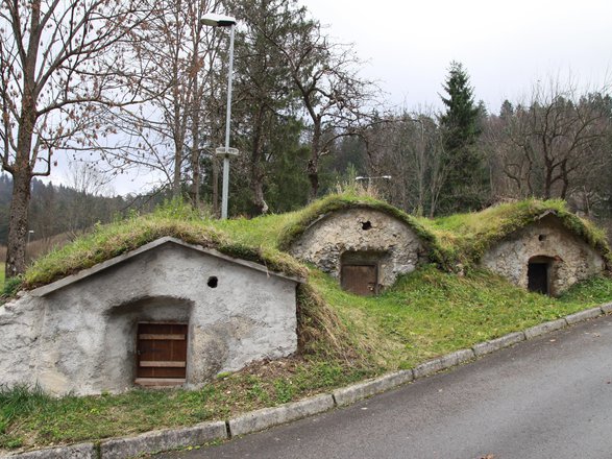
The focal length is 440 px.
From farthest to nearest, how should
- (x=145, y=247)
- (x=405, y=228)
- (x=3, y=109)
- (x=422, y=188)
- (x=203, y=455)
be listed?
(x=422, y=188) > (x=405, y=228) > (x=3, y=109) > (x=145, y=247) > (x=203, y=455)

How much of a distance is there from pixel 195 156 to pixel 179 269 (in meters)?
12.7

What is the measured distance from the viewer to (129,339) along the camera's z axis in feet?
20.8

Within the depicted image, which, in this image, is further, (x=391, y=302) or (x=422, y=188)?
(x=422, y=188)

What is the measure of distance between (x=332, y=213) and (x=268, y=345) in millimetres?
5471

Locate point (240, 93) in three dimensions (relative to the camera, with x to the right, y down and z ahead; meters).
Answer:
(-3.12, -6.48, 20.94)

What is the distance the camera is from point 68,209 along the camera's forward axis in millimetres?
38695

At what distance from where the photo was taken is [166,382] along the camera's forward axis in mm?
6425

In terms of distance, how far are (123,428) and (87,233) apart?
13.6 ft

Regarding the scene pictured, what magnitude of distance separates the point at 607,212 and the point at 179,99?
108ft

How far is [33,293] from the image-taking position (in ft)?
18.7

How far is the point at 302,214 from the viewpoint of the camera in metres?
11.6

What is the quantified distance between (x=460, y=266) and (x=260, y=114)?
13.4 metres

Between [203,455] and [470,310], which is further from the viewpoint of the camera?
[470,310]

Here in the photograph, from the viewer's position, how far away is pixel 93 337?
19.3 feet

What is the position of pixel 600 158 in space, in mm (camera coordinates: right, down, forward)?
(17852, -4339, 26480)

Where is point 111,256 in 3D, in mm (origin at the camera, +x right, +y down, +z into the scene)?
(-2598, 354, 5884)

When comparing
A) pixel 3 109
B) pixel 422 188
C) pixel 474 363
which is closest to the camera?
pixel 474 363

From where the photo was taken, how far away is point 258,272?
21.2ft

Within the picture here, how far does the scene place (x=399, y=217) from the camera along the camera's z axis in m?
11.7

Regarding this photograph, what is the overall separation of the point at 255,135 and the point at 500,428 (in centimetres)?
1828

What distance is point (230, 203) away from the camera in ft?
84.8

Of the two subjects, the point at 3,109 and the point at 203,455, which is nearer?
the point at 203,455
